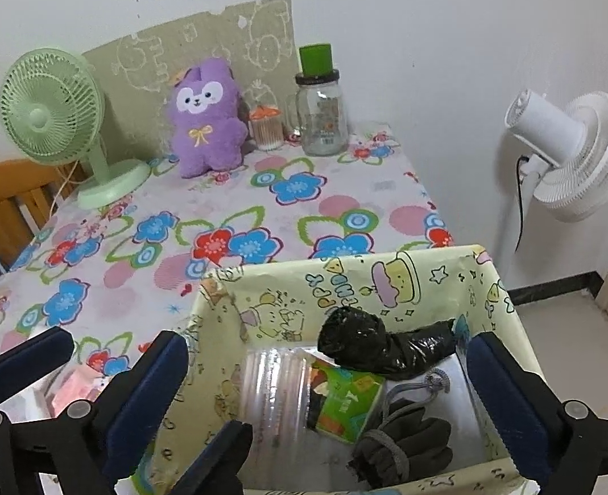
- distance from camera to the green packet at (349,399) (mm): 215
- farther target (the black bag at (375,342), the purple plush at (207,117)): purple plush
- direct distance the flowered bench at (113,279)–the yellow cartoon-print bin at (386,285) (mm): 350
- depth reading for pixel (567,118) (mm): 489
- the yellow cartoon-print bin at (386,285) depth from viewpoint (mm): 233
